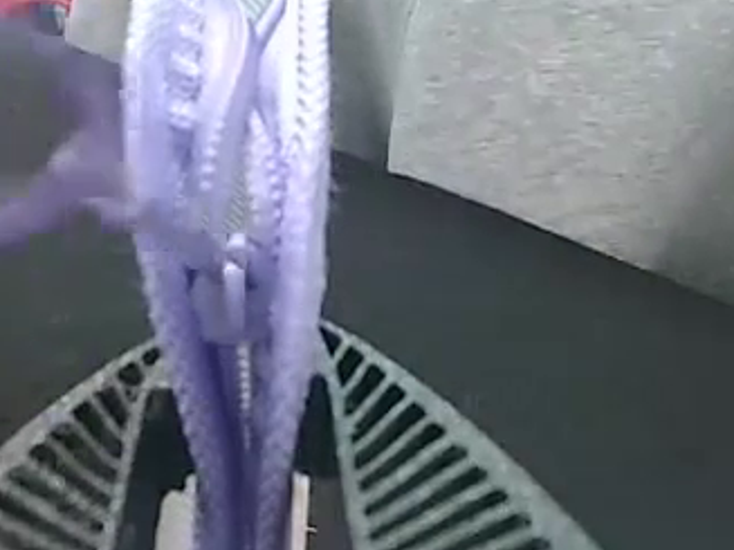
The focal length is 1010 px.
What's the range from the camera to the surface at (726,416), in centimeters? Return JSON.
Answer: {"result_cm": 40.4}
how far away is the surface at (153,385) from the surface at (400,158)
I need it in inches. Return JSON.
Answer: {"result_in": 17.0}
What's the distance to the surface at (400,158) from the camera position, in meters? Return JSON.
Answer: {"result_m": 0.547}
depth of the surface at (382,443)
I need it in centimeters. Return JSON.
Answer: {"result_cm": 11.4}
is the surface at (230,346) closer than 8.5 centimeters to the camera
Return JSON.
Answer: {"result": false}
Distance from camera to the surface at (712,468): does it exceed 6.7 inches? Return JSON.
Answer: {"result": true}
